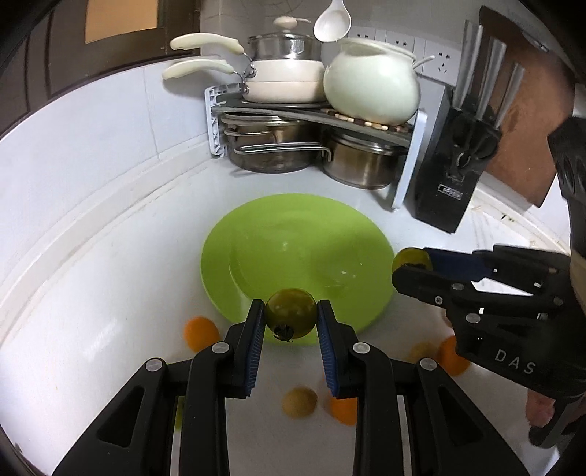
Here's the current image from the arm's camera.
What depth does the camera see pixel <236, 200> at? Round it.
Its depth is about 35 cm.

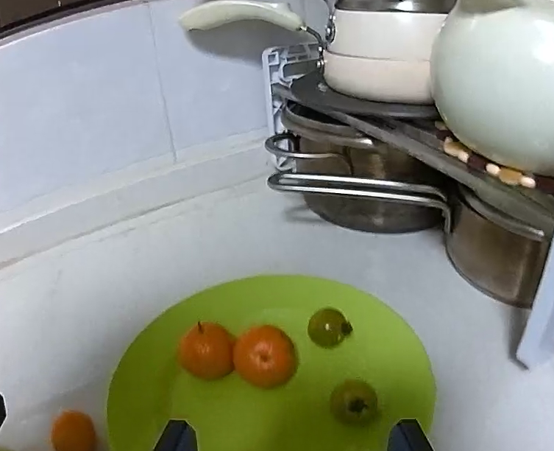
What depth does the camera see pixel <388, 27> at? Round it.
Its depth is about 37 cm.

